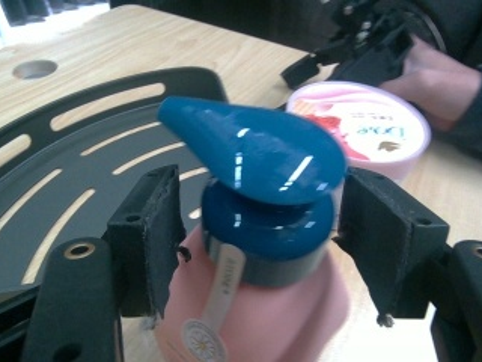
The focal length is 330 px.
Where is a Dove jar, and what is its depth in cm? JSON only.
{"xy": [378, 128], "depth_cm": 21.9}
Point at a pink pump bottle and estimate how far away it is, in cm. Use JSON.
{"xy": [270, 261], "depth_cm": 8.3}
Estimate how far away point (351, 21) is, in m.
0.277
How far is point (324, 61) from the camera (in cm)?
35.3
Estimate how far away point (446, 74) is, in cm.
27.7
